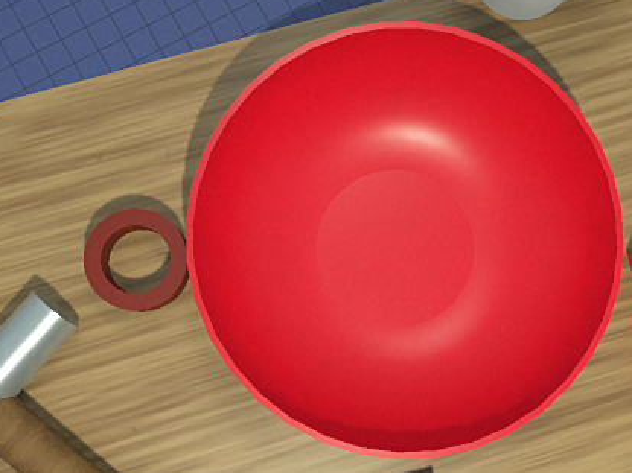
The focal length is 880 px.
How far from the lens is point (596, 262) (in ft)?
1.307

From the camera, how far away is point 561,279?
0.413 metres

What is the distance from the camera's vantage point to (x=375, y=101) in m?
0.427

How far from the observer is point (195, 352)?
0.428 m

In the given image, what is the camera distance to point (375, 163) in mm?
436

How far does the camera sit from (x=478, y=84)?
416mm

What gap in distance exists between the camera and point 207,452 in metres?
0.422

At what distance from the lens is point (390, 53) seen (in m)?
0.411

